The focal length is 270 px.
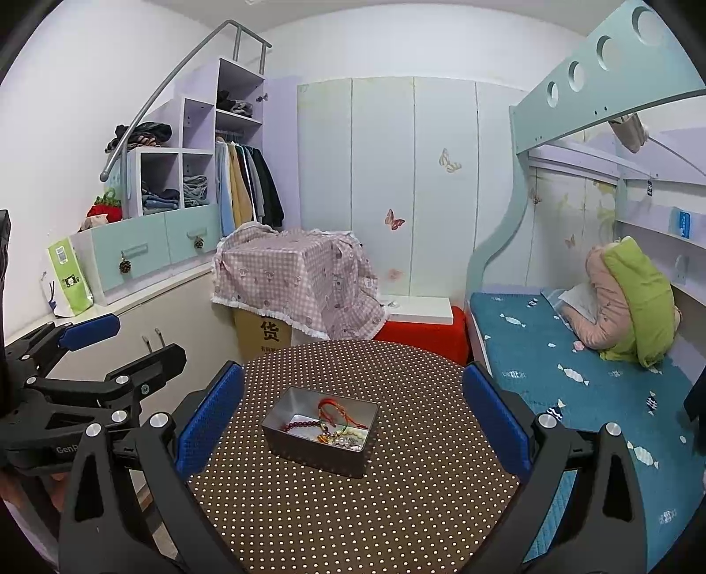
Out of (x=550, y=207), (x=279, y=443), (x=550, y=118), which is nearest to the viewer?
(x=279, y=443)

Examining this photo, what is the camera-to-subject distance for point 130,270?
2.648 ft

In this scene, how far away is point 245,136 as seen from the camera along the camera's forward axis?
158.8cm

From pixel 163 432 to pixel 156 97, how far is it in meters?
1.369

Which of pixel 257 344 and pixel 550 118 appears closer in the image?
pixel 550 118

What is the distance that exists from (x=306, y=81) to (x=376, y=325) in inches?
65.51

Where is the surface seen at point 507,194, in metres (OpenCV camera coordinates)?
(0.948, -0.571, 1.409)

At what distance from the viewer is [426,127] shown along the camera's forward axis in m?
1.410

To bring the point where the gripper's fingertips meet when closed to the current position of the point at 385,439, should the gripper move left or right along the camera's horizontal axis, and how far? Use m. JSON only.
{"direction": "right", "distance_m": 0.049}

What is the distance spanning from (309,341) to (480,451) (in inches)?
36.64

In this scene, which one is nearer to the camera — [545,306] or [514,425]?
[514,425]

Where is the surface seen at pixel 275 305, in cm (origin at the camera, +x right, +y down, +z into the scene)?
(-35.0, 8.0, 120.1)

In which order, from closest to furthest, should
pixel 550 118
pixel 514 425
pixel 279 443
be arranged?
pixel 514 425 → pixel 279 443 → pixel 550 118

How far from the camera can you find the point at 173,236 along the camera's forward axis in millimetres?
1011

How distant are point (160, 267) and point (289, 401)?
958mm

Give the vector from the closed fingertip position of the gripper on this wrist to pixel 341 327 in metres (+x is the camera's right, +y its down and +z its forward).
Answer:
(-0.063, 0.187, 1.380)

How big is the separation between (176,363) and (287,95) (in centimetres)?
189.9

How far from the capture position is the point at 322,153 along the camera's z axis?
1611 millimetres

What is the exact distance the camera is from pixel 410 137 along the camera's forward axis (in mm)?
1457

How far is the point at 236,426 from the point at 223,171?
4.204 feet

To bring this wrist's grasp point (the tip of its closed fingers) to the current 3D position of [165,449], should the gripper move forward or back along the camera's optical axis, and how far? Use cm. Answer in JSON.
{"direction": "back", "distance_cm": 7.5}

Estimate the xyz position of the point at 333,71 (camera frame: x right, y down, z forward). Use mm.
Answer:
(-123, -1425, 1383)

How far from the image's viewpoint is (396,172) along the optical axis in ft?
5.098

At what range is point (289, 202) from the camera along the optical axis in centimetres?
170.1

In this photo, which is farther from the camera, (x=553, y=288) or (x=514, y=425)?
(x=553, y=288)

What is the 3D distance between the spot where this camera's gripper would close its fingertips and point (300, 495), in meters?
0.281

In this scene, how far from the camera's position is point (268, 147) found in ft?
5.212
